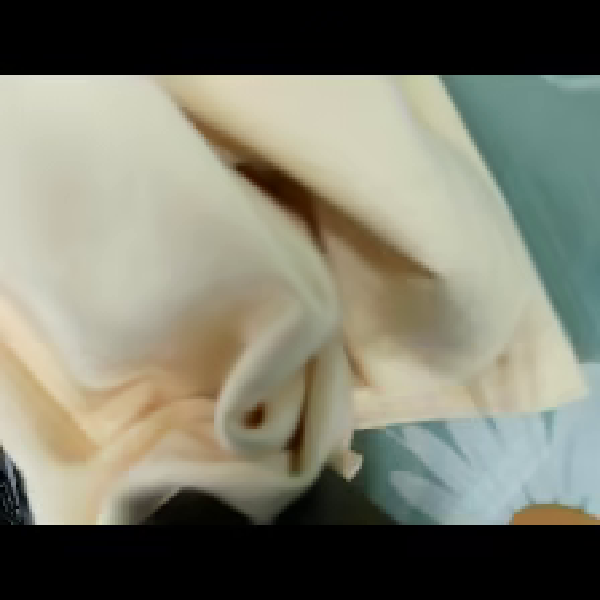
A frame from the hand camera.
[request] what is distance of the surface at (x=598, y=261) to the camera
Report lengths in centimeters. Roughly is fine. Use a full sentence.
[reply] The surface at (x=598, y=261) appears at a camera distance of 14 centimeters.
